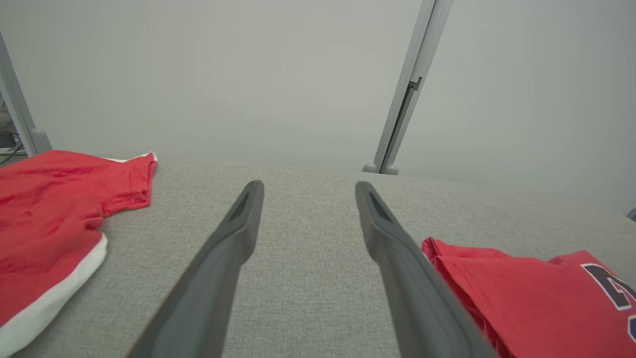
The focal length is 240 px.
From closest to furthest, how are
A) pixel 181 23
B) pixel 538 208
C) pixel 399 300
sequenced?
1. pixel 399 300
2. pixel 538 208
3. pixel 181 23

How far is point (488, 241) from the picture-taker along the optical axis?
30.3 cm

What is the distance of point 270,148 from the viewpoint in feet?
2.297

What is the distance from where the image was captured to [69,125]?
0.640 m

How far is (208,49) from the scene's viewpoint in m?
0.564

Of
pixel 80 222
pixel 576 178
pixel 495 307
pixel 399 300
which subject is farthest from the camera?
pixel 576 178

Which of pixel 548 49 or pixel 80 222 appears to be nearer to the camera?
pixel 80 222

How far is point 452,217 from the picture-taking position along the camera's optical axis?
34.0 cm

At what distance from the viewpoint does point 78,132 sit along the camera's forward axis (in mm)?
651

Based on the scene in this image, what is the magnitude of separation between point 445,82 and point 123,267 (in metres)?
0.727

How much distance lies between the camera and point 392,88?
0.627 m

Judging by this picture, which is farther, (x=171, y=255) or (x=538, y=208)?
(x=538, y=208)

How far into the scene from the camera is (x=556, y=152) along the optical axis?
73.9cm

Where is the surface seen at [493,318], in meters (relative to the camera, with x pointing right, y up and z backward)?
(0.129, -0.108, -0.173)

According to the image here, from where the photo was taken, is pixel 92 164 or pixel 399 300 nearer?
pixel 399 300

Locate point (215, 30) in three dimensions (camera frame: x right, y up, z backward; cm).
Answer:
(-23.4, 32.4, -54.5)

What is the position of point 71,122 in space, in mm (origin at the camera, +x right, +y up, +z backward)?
(-676, 136, -636)

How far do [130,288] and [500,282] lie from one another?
0.308 m

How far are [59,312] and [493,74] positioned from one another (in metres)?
0.868

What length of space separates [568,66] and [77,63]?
1.253m

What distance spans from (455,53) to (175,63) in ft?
2.248

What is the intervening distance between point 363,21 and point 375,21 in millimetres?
26

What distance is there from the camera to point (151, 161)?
0.356 meters
